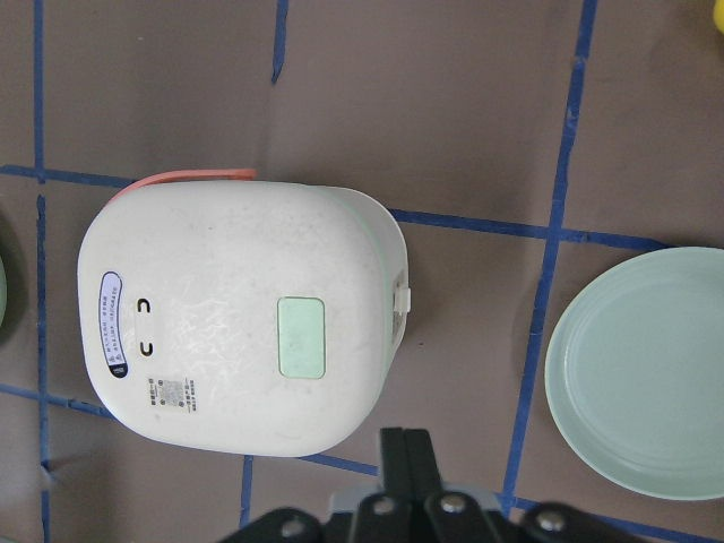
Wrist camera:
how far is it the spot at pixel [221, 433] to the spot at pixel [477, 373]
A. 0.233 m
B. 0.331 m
A
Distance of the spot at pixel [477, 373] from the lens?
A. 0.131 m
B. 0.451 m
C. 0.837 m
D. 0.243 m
B
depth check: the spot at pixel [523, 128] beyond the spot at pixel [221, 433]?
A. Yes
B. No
A
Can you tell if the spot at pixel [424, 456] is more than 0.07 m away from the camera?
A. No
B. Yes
B
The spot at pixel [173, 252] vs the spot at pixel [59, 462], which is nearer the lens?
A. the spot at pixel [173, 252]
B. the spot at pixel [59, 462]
A
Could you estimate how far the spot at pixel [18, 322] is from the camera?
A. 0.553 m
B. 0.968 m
A
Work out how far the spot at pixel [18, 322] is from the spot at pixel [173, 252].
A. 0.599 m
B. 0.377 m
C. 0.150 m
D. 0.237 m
B
